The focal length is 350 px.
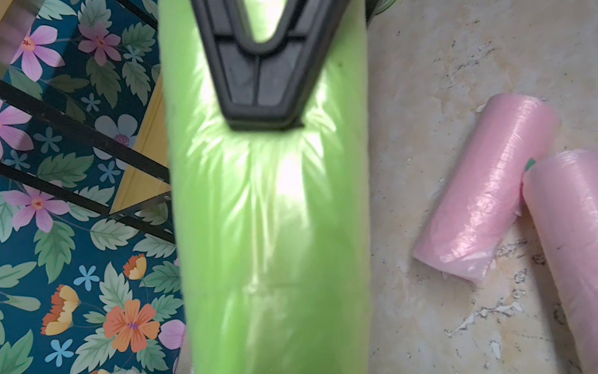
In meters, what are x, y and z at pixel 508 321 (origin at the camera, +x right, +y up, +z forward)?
(0.151, -0.092, 0.263)

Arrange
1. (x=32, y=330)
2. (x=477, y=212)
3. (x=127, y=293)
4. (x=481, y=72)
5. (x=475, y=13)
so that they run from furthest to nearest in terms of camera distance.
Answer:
(x=127, y=293) > (x=32, y=330) > (x=475, y=13) > (x=481, y=72) > (x=477, y=212)

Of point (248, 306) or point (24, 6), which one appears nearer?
point (248, 306)

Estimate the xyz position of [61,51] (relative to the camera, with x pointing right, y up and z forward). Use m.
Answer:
(-0.369, 0.196, 0.535)

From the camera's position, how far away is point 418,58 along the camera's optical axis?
436 millimetres

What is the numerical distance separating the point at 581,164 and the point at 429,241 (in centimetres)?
10.6

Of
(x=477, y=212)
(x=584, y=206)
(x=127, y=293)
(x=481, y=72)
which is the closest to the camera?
(x=584, y=206)

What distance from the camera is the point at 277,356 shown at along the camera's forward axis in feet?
0.198

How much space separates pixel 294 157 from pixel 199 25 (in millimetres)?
27

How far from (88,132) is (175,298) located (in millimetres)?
388

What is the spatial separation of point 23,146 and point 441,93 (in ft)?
1.795

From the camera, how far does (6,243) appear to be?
0.446 meters

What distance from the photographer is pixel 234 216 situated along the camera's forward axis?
2.39 inches

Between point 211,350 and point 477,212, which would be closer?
point 211,350

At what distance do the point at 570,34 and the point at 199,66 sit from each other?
37.4 cm

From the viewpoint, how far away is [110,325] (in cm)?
51.3

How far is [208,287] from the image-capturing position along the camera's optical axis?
62 mm

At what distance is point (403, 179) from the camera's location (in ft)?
1.240

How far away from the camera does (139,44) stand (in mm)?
623

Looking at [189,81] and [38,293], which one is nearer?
[189,81]

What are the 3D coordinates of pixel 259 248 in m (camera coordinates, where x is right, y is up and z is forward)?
(-0.007, -0.010, 0.060)

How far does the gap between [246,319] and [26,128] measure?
1.901 feet

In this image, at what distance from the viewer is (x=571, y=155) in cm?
23.9
